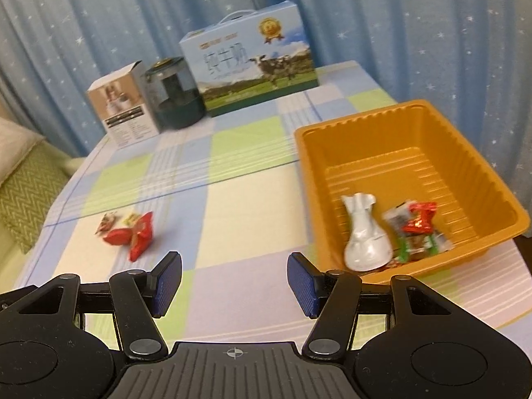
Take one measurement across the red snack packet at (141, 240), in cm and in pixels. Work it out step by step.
True size ≈ 6.4 cm
Endpoints: (139, 256), (145, 214)
Apparent size = √((145 - 139)² + (256 - 214)²) = 42 px
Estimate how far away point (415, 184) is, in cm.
36.2
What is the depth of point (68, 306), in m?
0.068
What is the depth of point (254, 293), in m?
0.331
